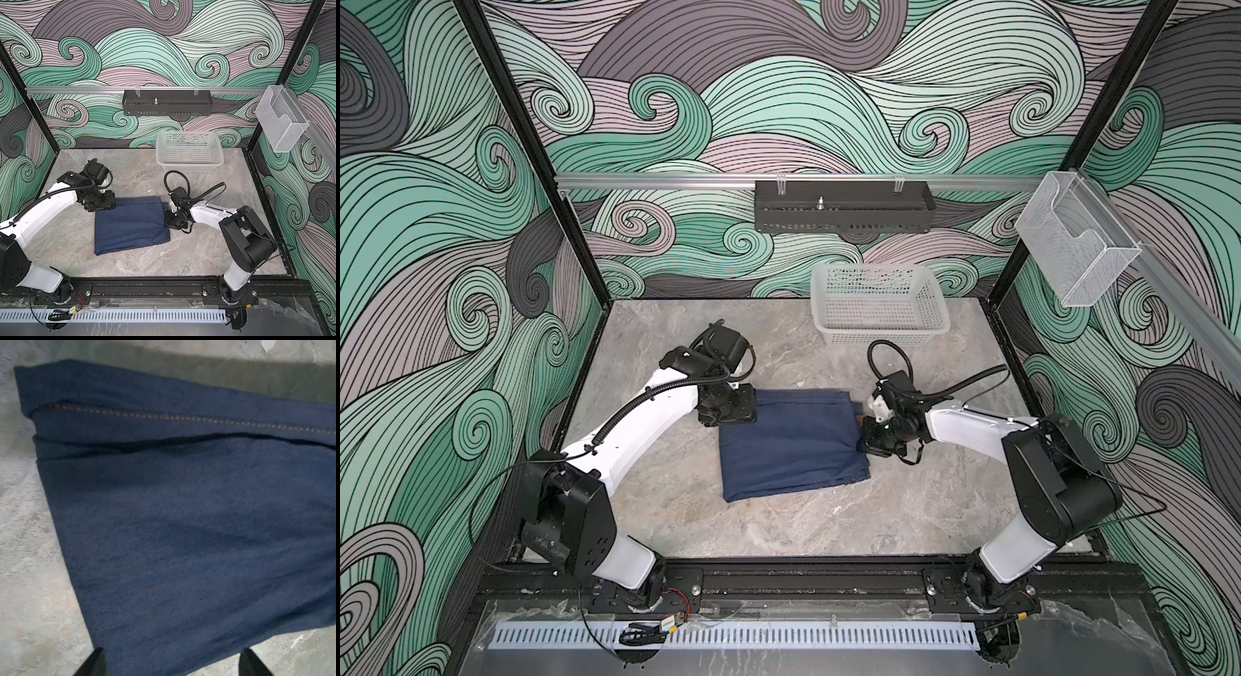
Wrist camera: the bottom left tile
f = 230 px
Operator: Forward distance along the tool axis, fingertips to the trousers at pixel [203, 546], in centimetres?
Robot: 11.4
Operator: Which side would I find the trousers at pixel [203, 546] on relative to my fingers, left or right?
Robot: right
